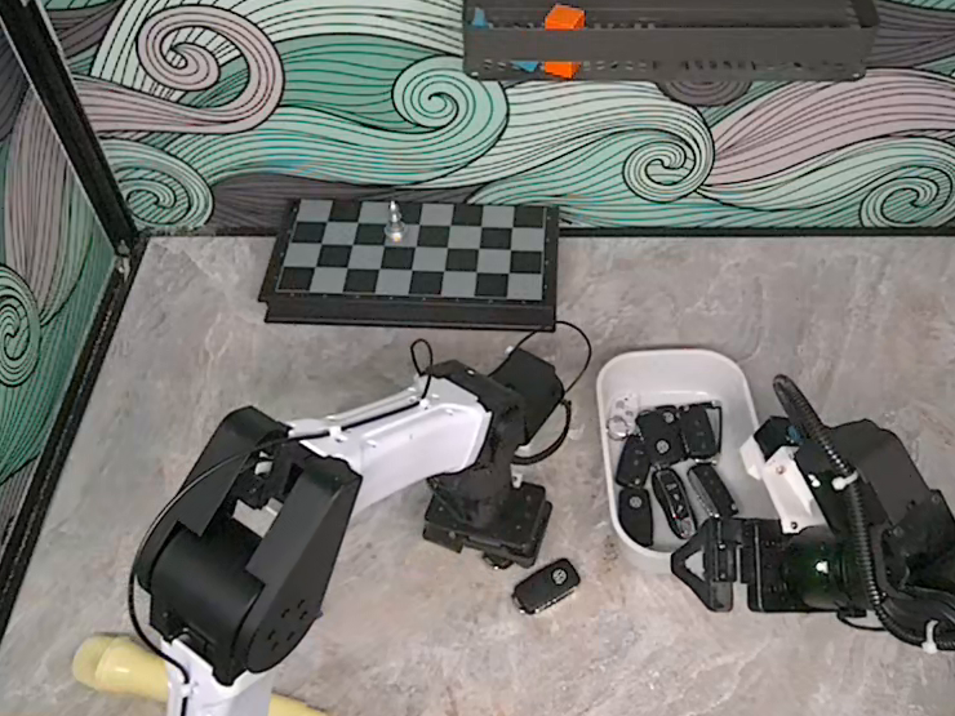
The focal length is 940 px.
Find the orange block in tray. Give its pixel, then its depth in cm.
(559, 17), 88.6 cm
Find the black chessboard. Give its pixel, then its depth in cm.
(334, 262), 115.9 cm
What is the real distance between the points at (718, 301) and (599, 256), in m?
0.164
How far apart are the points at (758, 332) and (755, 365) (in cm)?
4.9
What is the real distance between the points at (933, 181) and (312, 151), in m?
0.808
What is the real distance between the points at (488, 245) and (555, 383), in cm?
36.7
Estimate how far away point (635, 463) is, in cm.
99.9
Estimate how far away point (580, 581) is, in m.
0.922
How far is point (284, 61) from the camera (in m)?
1.086
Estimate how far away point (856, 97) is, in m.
1.123
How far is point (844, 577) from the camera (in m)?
0.630
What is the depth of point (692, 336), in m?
1.137
